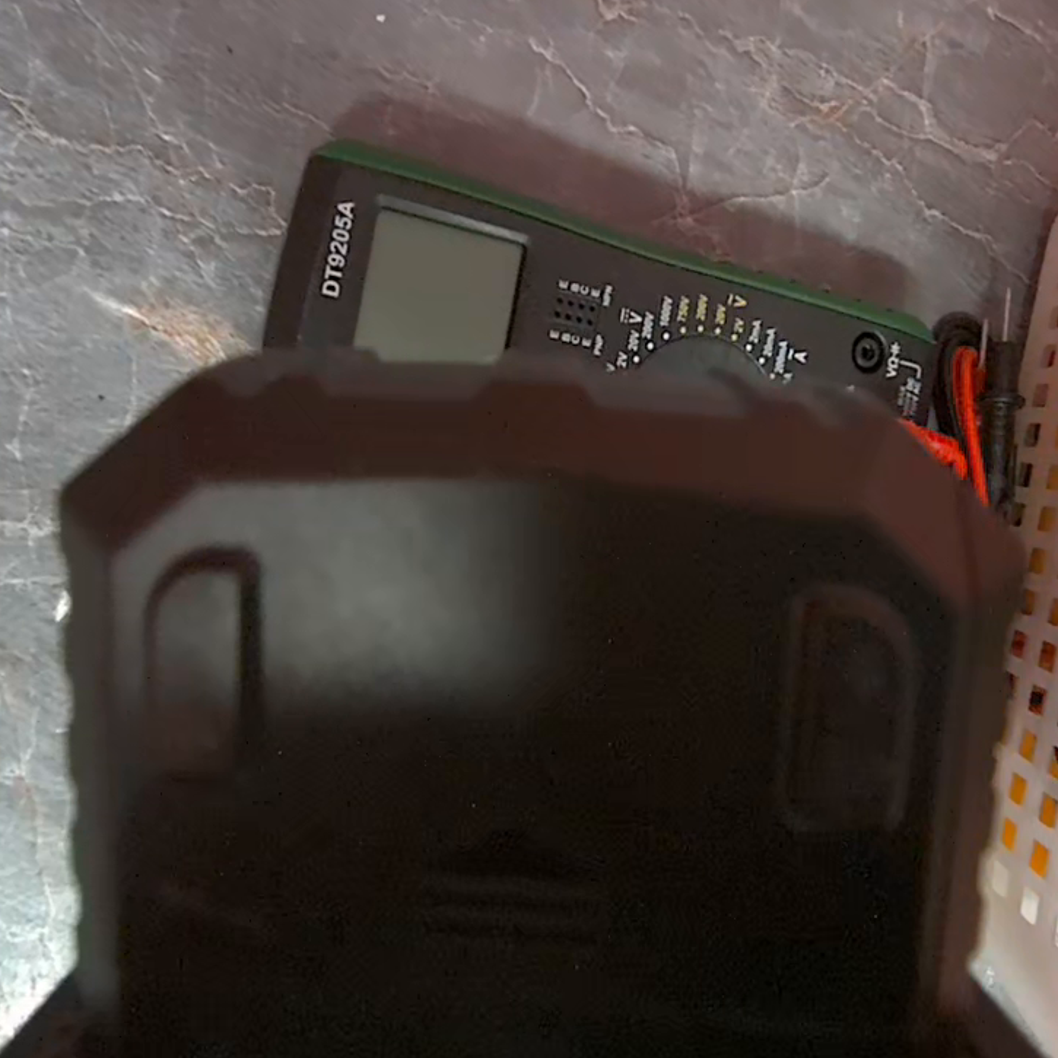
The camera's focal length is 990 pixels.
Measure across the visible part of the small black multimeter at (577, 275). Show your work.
Physical span ≈ 15.5 cm
Edge pixels: (285, 241), (899, 314)
Span in pixels = √((899 − 285)² + (314 − 241)²) = 618 px
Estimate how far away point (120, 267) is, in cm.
22.7
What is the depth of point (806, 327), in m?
0.246
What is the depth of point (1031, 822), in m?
0.231
